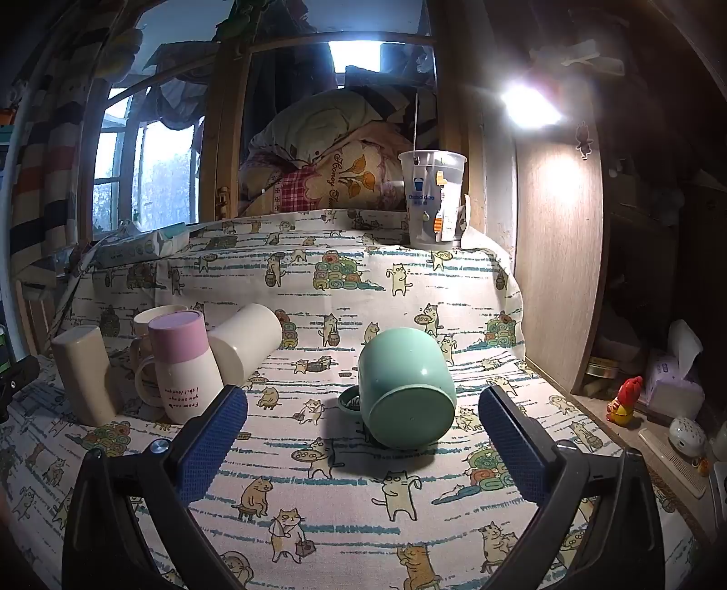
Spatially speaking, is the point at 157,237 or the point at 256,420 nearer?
the point at 256,420

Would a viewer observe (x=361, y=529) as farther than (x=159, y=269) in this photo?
No

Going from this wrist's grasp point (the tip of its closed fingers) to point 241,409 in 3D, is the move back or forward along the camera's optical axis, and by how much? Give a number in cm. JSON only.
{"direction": "back", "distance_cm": 3.0}

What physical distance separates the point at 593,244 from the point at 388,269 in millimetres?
303

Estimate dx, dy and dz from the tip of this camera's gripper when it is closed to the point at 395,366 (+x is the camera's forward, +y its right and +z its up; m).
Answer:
(0.095, 0.025, -0.012)

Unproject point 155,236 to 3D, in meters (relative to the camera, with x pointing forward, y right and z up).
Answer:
(0.397, -0.385, 0.129)

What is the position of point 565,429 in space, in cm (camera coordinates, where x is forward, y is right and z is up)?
(22.1, 21.7, -13.2)

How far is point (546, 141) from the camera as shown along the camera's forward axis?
0.961ft

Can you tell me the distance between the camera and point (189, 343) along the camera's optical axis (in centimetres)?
22.8

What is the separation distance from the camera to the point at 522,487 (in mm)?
63

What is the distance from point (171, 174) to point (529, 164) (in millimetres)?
2135

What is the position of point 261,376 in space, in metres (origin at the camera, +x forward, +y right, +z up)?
(0.344, -0.136, -0.091)

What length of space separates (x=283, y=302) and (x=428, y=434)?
0.306 meters

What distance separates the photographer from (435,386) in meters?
0.203

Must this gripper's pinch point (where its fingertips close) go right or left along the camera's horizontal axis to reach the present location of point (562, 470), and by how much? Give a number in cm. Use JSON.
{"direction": "right", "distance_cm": 5.2}

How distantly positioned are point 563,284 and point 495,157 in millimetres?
303

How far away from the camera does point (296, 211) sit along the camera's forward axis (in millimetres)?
582

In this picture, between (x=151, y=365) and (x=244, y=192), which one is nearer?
(x=151, y=365)

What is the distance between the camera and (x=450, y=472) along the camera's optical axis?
0.648 feet

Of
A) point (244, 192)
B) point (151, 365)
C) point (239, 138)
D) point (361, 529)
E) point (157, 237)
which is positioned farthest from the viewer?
point (244, 192)

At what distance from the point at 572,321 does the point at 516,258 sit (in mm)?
182

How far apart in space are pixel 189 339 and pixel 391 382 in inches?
7.50

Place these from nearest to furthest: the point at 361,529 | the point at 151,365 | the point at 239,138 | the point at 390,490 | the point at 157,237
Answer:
the point at 361,529
the point at 390,490
the point at 151,365
the point at 157,237
the point at 239,138

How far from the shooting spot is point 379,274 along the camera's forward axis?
0.435 metres

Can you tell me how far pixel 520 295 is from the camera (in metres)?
0.410

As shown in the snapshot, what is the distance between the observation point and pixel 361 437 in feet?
0.789

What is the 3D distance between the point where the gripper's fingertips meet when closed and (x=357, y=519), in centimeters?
11.4
